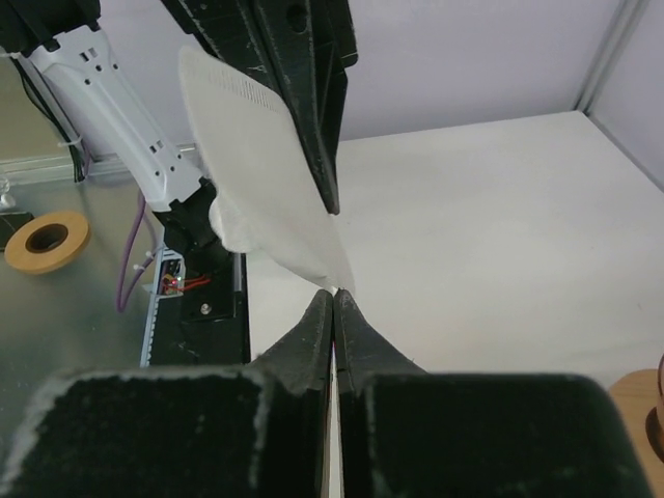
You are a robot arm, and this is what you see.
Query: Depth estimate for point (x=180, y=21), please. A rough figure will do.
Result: Approx. 17 centimeters
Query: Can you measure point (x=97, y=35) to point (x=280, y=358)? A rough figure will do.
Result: Approx. 45 centimeters
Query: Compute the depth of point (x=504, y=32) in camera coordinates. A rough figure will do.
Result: Approx. 72 centimeters
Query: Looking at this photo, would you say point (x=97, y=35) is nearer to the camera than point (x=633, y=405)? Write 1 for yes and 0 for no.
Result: 0
